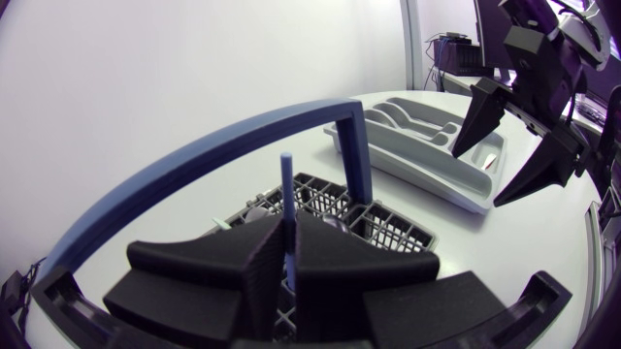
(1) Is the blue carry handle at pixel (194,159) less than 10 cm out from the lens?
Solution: Yes.
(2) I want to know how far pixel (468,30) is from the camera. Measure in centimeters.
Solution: Pixel (468,30) sits about 120.3 cm away.
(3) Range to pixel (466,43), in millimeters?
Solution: About 890 mm from the camera.
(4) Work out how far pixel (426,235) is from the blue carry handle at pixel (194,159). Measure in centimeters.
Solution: Around 14.9 cm.
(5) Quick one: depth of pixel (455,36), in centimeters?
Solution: Maybe 89.9 cm.
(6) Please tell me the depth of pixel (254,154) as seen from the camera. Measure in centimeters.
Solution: That's 53.7 cm.
